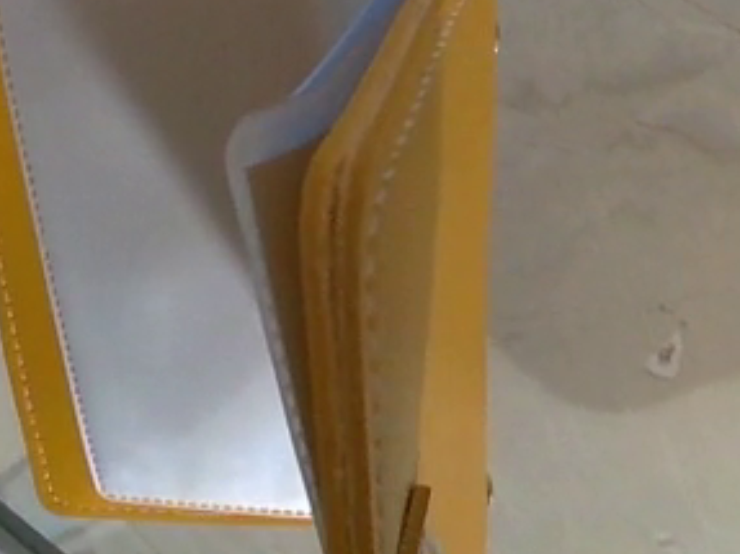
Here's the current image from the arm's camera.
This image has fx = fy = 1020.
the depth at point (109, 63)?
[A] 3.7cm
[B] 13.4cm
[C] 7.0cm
[B]
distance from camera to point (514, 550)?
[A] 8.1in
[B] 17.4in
[A]
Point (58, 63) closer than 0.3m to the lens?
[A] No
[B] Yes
[B]
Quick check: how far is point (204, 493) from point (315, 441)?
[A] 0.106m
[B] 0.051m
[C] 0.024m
[A]
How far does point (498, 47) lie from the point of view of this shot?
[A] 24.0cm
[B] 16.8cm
[B]
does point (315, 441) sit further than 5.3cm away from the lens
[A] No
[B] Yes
[B]
